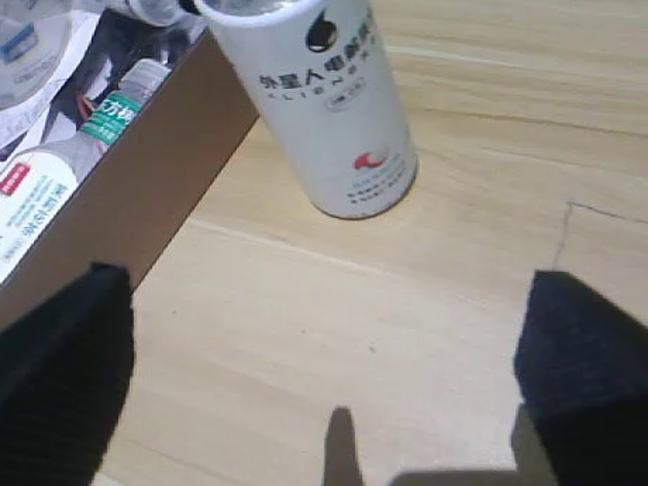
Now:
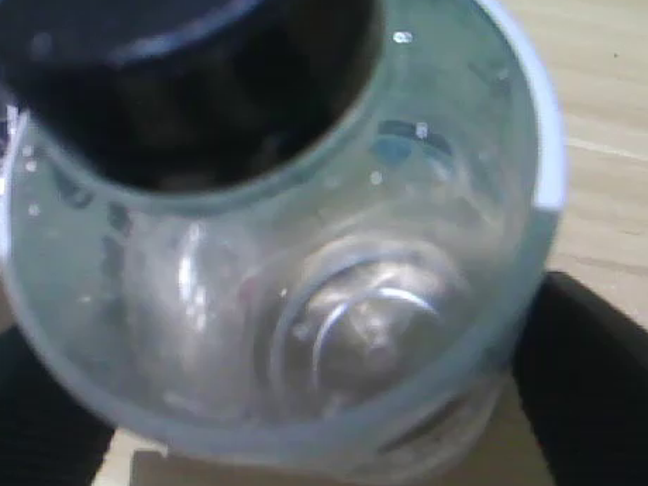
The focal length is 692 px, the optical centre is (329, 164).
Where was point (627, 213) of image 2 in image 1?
[496, 91]
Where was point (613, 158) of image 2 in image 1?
[493, 65]
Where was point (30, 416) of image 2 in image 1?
on the gripper
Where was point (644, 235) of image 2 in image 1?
[504, 101]
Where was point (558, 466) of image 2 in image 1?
on the gripper
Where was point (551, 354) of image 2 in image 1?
on the gripper
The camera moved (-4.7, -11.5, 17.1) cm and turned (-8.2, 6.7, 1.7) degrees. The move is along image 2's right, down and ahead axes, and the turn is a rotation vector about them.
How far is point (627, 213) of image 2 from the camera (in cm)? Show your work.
Same point in image 1: (496, 91)
Lens distortion: small
Without the rotation = (496, 91) rotated by (8.2, -6.7, -1.7) degrees = (412, -13)
Parallax in y = -13 - 213 = -226 px
Pixels from centre = -13 - 164 = -177 px
Depth = (focal length × move down - pixels from centre × move ahead) / parallax = (692 × (-11.5) - (-177) × 17.1) / (-226) = (-7958 - (-3026.7)) / (-226) = -4931.3 / (-226) = 21.8 cm
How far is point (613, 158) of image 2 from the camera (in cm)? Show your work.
Same point in image 1: (493, 65)
Lens distortion: small
Without the rotation = (493, 65) rotated by (8.2, -6.7, -1.7) degrees = (409, -40)
Parallax in x = 409 - 613 = -204 px
Pixels from centre = 409 - 329 = 80 px
Depth = (focal length × move right - pixels from centre × move ahead) / parallax = (692 × (-4.7) - 80 × 17.1) / (-204) = (-3252.4 - 1368) / (-204) = -4620.4 / (-204) = 22.6 cm
